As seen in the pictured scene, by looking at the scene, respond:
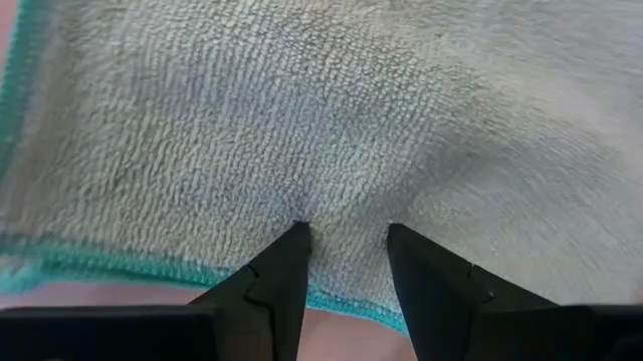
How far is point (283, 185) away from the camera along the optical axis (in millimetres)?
103

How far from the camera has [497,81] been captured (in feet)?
0.341

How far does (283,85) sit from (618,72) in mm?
110

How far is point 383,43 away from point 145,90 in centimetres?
6.9

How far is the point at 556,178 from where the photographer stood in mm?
113

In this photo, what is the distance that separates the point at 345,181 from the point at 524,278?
0.078 meters

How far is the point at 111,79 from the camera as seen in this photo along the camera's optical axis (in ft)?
0.287

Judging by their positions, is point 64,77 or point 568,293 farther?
point 568,293

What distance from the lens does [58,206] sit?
0.305 ft

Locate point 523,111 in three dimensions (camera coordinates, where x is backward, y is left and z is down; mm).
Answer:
(-106, -65, -24)

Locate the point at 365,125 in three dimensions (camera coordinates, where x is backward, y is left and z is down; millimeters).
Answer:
(-102, -13, -18)

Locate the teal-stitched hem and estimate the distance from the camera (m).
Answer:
(91,270), 0.098 m

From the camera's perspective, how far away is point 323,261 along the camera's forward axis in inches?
4.29

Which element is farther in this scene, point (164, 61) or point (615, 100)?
point (615, 100)

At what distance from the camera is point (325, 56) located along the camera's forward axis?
95 mm

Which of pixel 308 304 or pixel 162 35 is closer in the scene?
pixel 162 35

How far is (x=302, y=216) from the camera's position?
10.6cm

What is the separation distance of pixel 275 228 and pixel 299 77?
0.156ft
